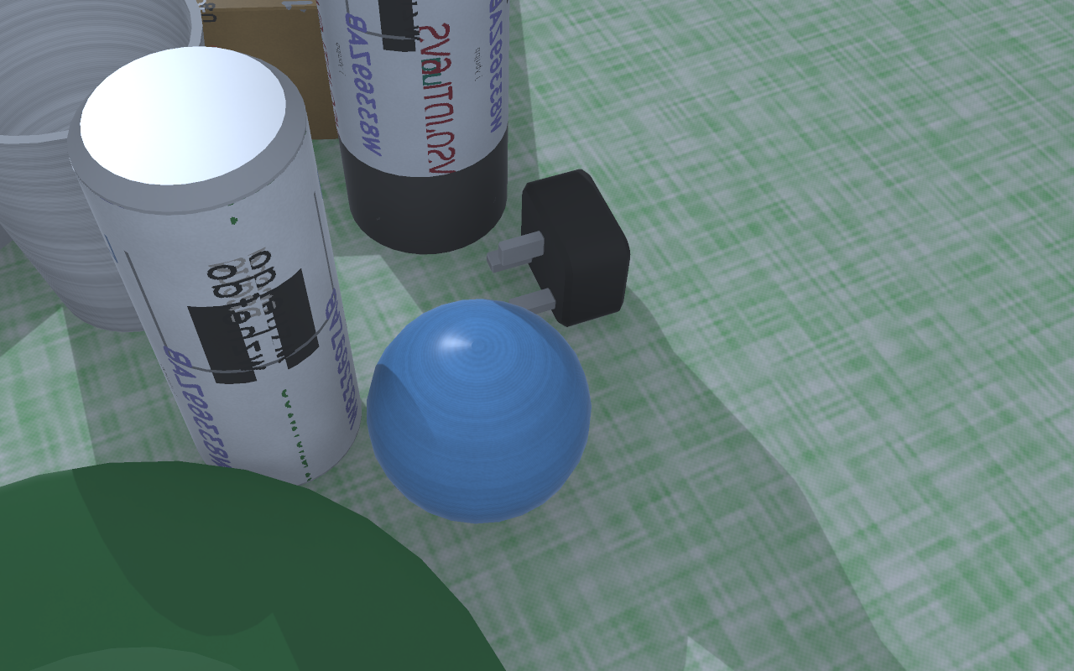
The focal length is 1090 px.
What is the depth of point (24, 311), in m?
0.377
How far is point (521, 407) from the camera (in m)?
0.290
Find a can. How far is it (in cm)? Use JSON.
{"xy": [225, 253], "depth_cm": 24.7}
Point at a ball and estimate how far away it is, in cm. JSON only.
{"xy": [478, 411], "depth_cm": 28.8}
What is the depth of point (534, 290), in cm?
38.9
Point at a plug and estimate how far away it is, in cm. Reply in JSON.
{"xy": [568, 250], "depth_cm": 35.1}
